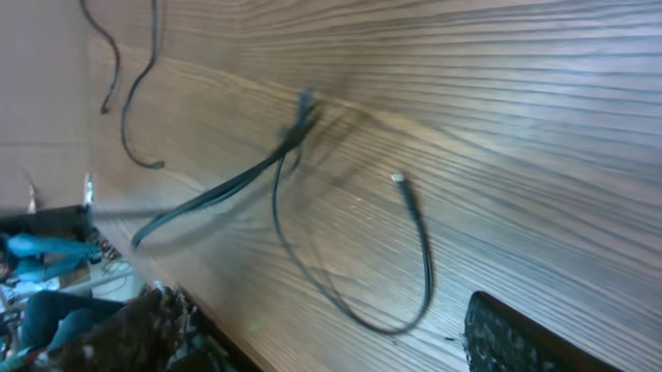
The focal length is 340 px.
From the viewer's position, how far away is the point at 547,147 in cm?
21.8

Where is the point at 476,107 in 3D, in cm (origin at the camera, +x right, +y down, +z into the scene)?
(10.7, -5.5, 24.1)

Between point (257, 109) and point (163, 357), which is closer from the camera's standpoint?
point (163, 357)

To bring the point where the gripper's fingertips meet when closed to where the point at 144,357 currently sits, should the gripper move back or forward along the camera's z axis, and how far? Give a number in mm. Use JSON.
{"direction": "back", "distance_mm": 21}

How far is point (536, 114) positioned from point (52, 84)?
2.800 feet

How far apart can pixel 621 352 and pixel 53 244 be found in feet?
12.300

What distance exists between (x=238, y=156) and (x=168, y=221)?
0.232 meters

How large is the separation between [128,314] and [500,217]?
237mm

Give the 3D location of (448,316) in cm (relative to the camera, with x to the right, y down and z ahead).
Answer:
(10.0, 11.0, 27.6)

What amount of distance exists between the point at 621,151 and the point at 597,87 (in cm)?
4.0

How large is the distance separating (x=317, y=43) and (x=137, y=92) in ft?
1.336

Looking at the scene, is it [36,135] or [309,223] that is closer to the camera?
[309,223]

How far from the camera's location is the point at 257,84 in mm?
383

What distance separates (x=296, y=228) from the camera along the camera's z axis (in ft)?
1.225

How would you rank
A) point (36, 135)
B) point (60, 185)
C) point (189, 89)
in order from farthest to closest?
point (60, 185)
point (36, 135)
point (189, 89)

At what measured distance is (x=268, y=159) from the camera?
38.7 centimetres

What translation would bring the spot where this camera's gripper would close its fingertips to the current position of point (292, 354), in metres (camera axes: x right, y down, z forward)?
(-0.043, 0.173, 0.311)

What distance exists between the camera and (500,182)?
23.8cm

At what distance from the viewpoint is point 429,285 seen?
0.282 metres

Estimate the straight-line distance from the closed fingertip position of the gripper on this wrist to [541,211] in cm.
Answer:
19.5

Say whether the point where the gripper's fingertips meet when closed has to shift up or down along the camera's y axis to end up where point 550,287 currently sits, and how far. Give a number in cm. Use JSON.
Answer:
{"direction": "down", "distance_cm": 3.6}

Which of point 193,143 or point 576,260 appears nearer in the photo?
point 576,260

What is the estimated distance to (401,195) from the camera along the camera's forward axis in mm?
288

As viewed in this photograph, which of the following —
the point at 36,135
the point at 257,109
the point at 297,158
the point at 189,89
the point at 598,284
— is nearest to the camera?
the point at 598,284

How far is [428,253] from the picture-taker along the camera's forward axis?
279 mm

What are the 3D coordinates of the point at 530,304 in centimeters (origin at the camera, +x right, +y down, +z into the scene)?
(14.3, 8.5, 23.6)

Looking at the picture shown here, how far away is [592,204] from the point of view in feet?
0.679
